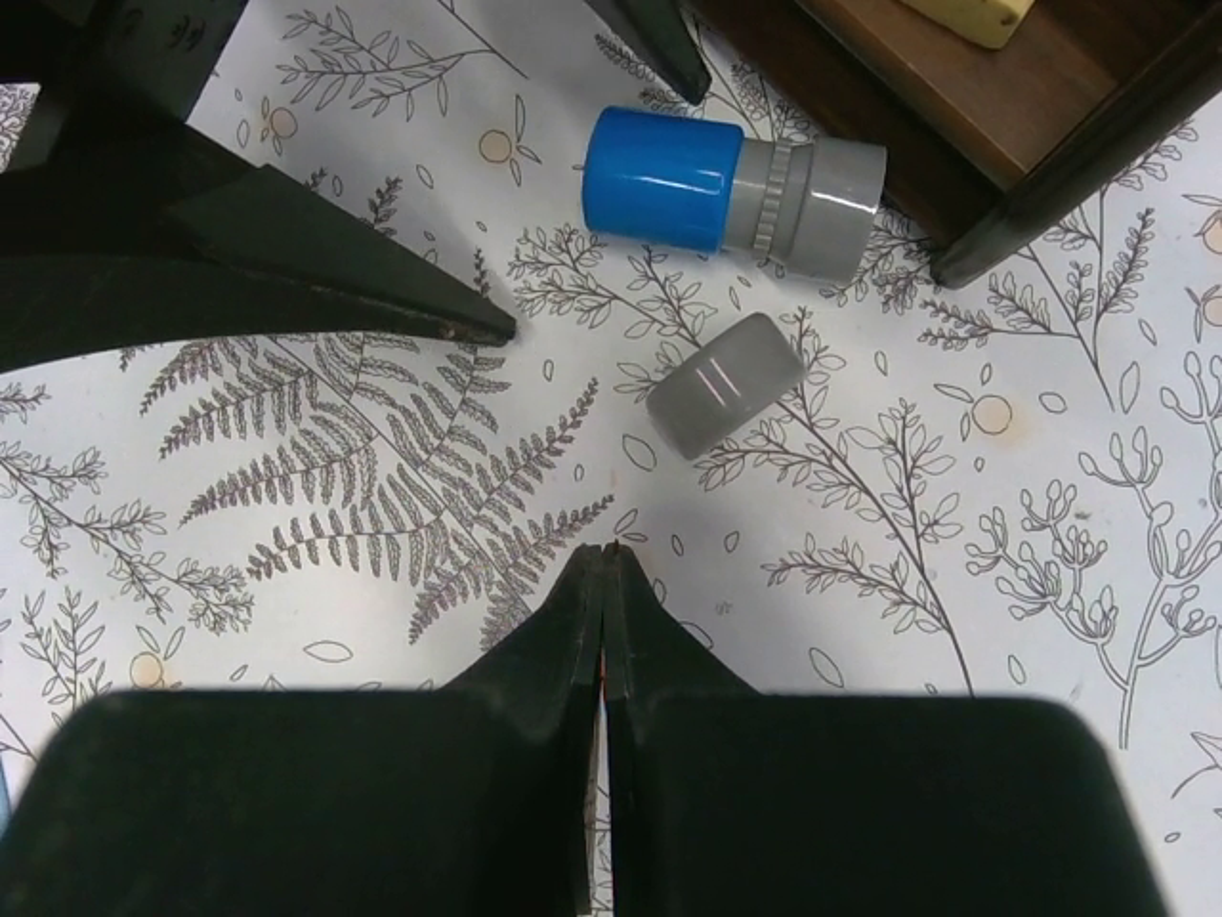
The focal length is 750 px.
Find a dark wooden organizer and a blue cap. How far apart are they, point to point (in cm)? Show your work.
Dark wooden organizer: pixel (1007, 134), depth ~ 13.0 cm
Blue cap: pixel (659, 170), depth ~ 15.3 cm
Difference in the image plane ~ 5.9 cm
Depth difference = 15.3 - 13.0 = 2.3 cm
Straight-line distance = sqrt(difference in the image plane**2 + depth difference**2) = sqrt(5.9**2 + 2.3**2) = 6.3 cm
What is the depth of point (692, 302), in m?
0.18
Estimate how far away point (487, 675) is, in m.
0.08
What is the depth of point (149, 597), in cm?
19.2
